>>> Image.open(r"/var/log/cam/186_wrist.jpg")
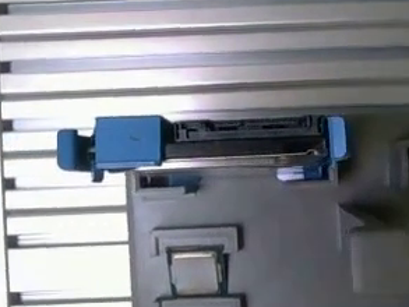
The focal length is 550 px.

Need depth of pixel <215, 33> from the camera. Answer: approximately 384 mm
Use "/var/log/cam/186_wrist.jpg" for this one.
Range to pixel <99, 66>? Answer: approximately 395 mm
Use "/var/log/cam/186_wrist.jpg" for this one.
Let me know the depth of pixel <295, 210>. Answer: approximately 366 mm
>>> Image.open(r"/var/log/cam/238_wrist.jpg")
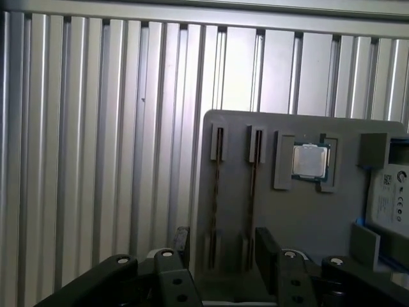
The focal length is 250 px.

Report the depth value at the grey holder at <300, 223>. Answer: approximately 257 mm
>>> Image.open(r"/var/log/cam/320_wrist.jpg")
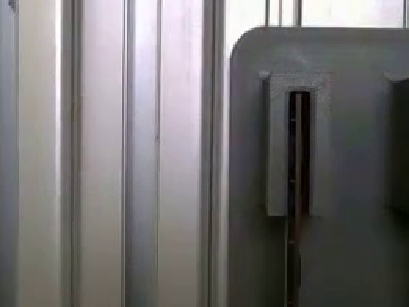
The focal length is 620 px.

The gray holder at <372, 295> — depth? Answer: approximately 168 mm
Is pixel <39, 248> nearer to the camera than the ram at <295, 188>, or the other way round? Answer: the ram at <295, 188>
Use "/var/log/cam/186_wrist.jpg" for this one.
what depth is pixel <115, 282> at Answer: approximately 388 mm
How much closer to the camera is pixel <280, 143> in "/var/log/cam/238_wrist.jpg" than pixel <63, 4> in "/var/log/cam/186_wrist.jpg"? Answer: 158 mm
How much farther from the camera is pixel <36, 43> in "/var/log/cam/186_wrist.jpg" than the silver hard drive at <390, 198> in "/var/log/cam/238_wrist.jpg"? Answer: 180 mm
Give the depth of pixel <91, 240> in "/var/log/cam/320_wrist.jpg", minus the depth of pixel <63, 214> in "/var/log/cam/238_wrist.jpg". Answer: -87 mm
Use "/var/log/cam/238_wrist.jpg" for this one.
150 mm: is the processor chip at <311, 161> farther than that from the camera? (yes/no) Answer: yes
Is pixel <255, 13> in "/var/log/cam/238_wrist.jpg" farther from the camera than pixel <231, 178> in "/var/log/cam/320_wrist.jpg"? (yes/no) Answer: yes
